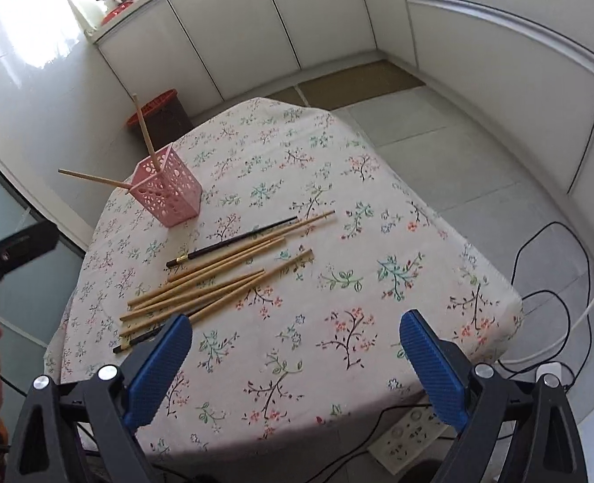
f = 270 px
**What distance separates the spot at (325,131) from the camera?
[A] 419 millimetres [B] 1490 millimetres [C] 790 millimetres**
[A]

**the depth at the spot at (183,81)?
[A] 1040 millimetres [B] 657 millimetres**
[A]

**How far into the scene is the spot at (289,382), counting from the camera?
[A] 222 millimetres [B] 374 millimetres**
[A]

